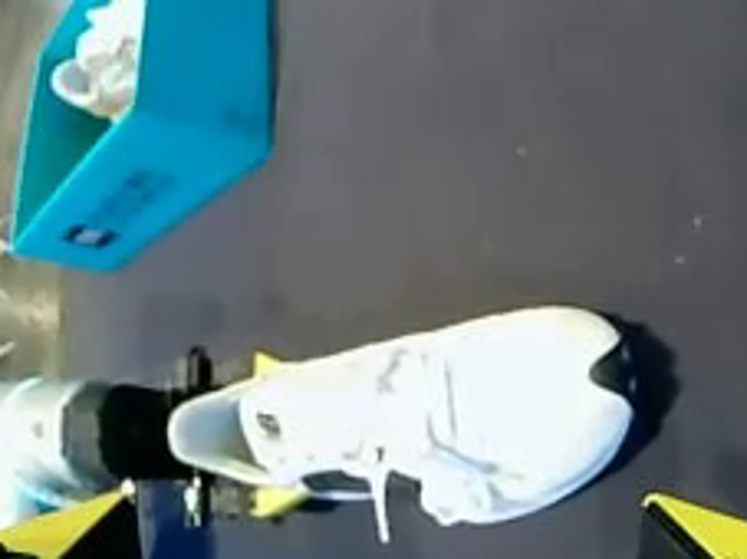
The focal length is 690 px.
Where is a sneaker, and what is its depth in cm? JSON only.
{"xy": [495, 415], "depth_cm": 30.9}
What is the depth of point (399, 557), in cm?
42.3
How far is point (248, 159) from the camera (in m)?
0.612
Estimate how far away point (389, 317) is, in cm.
46.7
